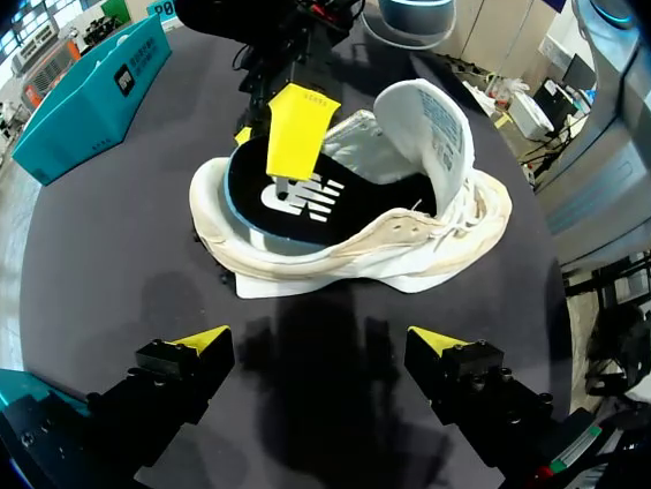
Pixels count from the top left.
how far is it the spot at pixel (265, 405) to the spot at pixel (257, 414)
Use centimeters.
1.3 centimeters
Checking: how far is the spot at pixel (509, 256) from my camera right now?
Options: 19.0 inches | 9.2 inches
9.2 inches
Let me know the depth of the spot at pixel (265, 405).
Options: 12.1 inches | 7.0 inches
7.0 inches
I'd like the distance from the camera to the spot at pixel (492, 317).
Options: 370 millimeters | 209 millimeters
209 millimeters
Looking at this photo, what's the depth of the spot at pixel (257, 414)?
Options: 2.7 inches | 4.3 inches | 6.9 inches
6.9 inches
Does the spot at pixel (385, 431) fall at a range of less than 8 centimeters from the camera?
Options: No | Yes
No
